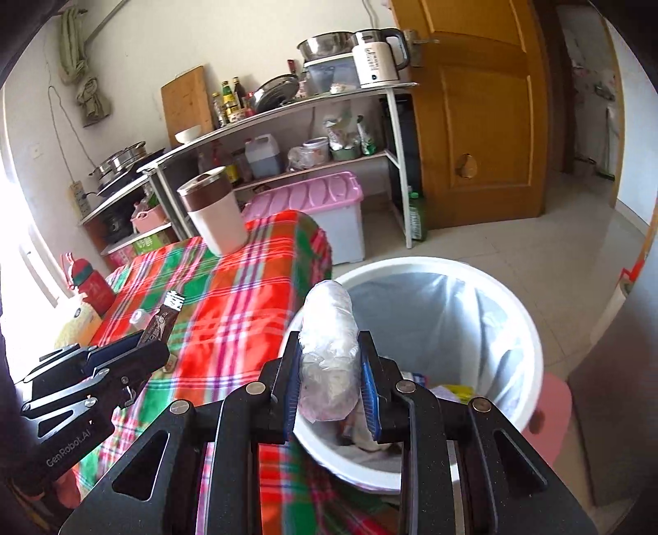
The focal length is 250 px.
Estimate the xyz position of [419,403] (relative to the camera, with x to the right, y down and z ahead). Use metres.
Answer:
(0.029, 0.039, 0.068)

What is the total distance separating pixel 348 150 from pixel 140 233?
1.124 meters

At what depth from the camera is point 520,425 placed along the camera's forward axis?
117 mm

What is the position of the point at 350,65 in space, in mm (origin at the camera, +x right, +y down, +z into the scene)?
(99, -889, 788)

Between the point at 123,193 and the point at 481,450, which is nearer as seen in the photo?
the point at 481,450

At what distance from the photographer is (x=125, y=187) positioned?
846 mm

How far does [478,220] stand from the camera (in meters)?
1.121

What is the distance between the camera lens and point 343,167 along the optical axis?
1250 mm

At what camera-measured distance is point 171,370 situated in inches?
9.29

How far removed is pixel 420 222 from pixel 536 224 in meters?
0.758

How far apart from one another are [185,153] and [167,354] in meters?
1.374

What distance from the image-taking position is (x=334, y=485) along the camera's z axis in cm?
19.8

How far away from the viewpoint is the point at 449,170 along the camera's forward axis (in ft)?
3.245

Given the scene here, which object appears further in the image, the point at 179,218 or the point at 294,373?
the point at 179,218

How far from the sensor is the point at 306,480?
0.166 m

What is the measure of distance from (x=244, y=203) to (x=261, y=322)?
3.975 ft

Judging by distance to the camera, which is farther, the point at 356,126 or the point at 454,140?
the point at 356,126
